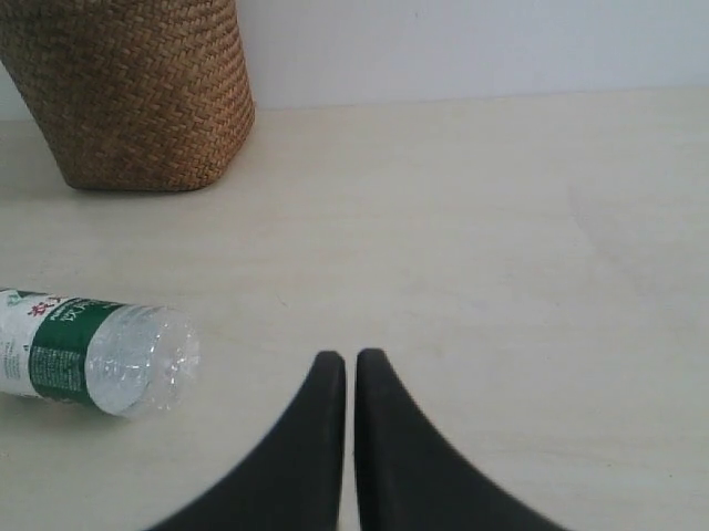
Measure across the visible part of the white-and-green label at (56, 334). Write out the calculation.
Real size ~ 5.6 cm
Edge pixels: (48, 397), (61, 296)
Size in the image = sqrt((61 - 48)**2 + (397 - 296)**2) = 102 px
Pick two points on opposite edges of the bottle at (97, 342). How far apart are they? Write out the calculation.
Real size ~ 5.7 cm
Edge pixels: (90, 404), (102, 301)
Size in the image = sqrt((102 - 90)**2 + (404 - 301)**2) = 104 px
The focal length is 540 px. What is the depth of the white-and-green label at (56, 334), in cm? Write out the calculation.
Distance from the camera = focal length * real size / size in the image = 540 * 5.6 / 102 = 29.6 cm
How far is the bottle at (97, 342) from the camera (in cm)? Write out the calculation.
Distance from the camera = focal length * real size / size in the image = 540 * 5.7 / 104 = 29.6 cm
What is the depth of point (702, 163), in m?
0.481
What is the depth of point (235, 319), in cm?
38.0
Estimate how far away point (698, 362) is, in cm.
31.2
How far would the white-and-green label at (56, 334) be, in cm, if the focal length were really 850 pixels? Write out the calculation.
Distance from the camera = focal length * real size / size in the image = 850 * 5.6 / 102 = 46.7 cm
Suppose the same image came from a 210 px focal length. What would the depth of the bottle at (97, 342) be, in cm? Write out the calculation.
Distance from the camera = focal length * real size / size in the image = 210 * 5.7 / 104 = 11.5 cm
